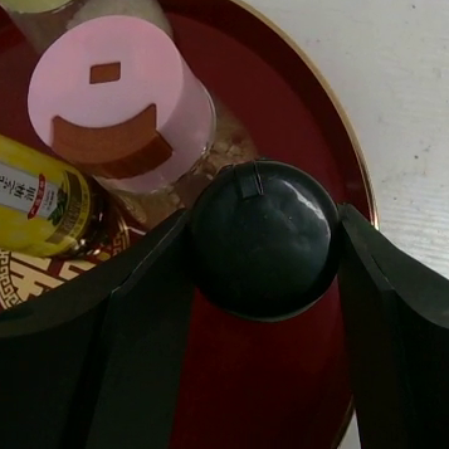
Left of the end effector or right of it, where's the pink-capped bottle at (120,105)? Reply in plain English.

The side of the gripper that the pink-capped bottle at (120,105) is on is the left.

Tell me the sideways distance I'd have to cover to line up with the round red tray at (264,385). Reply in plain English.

The side offset from the fingertips to the round red tray at (264,385) works out to 3 mm to the left.

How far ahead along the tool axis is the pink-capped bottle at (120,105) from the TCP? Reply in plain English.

The pink-capped bottle at (120,105) lies ahead of the gripper tips, along the gripper axis, by 19 mm.

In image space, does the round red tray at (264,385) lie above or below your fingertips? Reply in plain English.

The round red tray at (264,385) appears below the fingertips in the photo.

